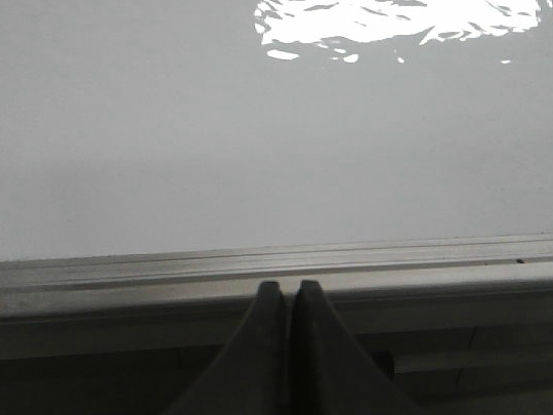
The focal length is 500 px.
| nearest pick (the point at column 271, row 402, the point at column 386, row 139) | the point at column 271, row 402 |
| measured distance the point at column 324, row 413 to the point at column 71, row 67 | 164 mm |
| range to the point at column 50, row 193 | 181 mm |
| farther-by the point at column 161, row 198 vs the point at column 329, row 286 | 28 mm |
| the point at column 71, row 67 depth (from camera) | 187 mm |
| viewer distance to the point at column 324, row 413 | 69 mm |
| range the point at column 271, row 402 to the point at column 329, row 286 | 87 mm |
